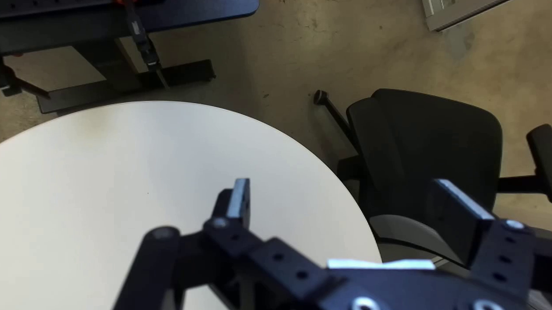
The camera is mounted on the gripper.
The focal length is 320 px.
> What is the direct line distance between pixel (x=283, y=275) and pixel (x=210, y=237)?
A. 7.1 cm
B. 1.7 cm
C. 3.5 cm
C.
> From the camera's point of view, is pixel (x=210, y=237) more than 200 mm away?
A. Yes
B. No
B.
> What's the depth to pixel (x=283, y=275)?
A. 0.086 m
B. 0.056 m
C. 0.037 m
A.
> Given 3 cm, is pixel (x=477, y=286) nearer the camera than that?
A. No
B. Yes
A.
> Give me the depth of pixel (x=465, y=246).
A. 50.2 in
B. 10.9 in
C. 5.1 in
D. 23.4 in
C.
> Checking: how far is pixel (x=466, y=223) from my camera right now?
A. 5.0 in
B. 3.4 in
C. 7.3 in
A.
